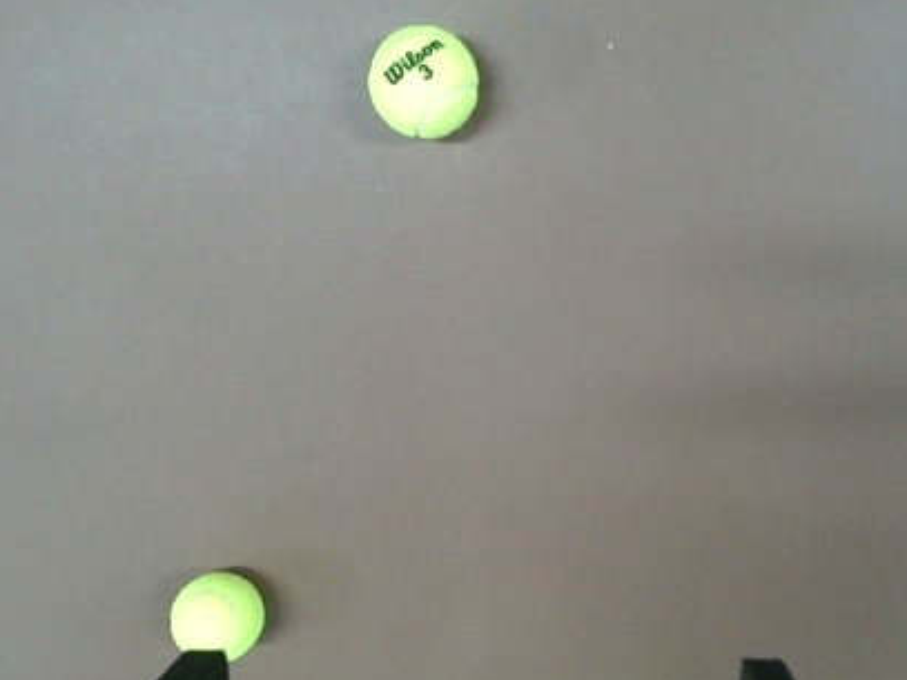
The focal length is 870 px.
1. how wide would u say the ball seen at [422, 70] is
6.8 cm
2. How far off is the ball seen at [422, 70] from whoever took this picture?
52.0 cm
